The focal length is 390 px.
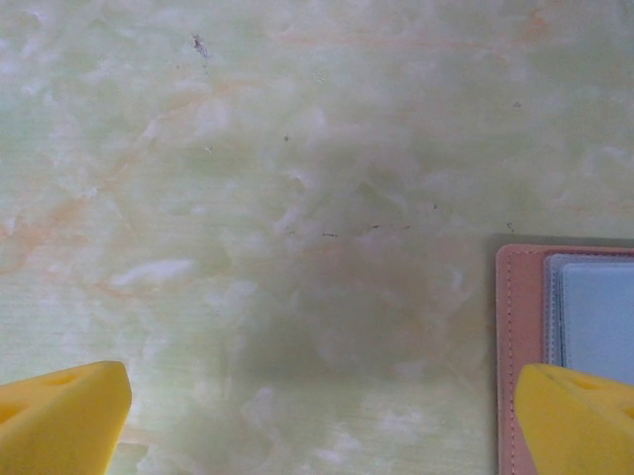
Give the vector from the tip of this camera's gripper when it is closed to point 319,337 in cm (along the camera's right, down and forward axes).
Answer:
(0.0, 0.6, 4.5)

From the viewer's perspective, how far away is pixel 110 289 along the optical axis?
0.142 meters

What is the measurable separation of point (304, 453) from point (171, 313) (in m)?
0.069

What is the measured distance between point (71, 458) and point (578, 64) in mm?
202

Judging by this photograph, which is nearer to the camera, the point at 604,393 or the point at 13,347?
the point at 604,393

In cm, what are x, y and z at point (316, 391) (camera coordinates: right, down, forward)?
(0.0, 5.5, 13.8)

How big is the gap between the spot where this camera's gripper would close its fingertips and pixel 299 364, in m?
0.047

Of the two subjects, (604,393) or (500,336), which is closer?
(604,393)

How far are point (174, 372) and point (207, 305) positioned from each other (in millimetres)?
26

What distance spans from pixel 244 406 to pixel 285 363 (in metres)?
0.021

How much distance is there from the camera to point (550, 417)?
0.266 ft

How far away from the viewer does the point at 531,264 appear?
14.2 cm

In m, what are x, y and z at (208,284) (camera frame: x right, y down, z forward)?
(-0.040, 0.017, 0.142)

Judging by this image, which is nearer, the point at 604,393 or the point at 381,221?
the point at 604,393

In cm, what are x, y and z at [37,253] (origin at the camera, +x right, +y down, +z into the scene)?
(-10.4, 0.6, 14.3)

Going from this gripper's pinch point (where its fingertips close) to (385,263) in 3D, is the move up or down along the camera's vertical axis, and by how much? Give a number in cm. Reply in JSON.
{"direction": "up", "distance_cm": 2.0}

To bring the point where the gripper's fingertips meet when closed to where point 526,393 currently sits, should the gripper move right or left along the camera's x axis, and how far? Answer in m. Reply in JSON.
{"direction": "right", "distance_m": 0.048}

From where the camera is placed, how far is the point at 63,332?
0.140 metres

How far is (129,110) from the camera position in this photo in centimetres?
14.9

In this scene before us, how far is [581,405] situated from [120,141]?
16.1cm

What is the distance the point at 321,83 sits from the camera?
151mm

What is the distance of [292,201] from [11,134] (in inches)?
4.40

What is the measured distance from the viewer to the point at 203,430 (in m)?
0.136

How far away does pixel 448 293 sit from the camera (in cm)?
14.2

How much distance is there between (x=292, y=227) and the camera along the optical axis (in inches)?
5.68
